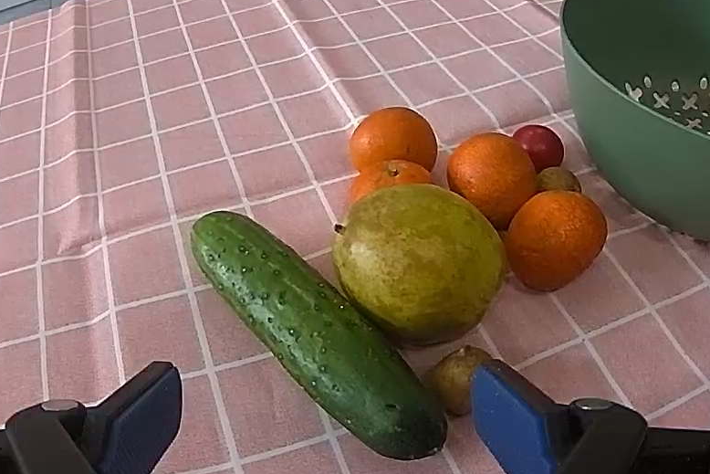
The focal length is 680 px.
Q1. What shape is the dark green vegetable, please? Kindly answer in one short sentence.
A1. It is long and roughly cylindrical with rounded ends.

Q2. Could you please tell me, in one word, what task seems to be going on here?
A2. Sorting

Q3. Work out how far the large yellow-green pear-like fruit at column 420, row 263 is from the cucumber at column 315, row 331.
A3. About 1.9 in

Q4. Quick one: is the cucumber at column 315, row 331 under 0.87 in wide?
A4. Nope

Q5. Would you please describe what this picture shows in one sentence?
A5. A gripper is positioned over a pink tablecloth with white grid lines, on which a cucumber, several orange fruits, a large yellow-green fruit and a few smaller round items lie near a green container with cut-out holes.

